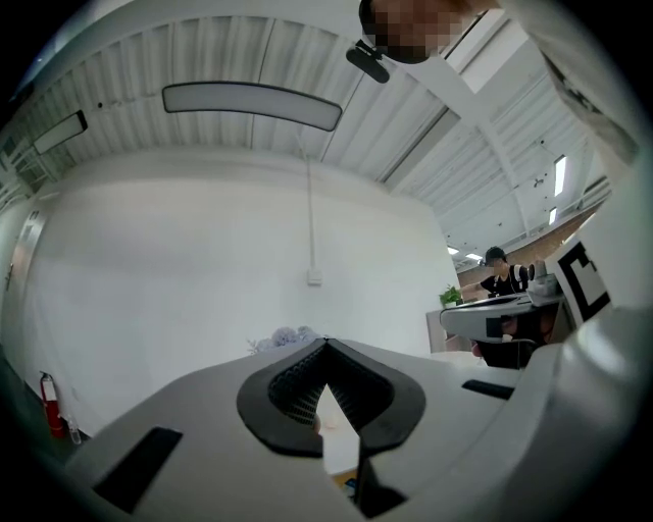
Query: What's the camera depth reading for the spot at (206, 274)? Report lengths in cm. Roughly is fine. Format: JSON
Result: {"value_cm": 74}
Query: The spot at (288, 323) — depth? Report lengths in cm. Roughly is fine. Format: JSON
Result: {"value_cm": 81}
Query: What distance separates the spot at (344, 142) from the camera? Report lengths in cm. Roughly is fine. Format: JSON
Result: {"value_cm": 128}
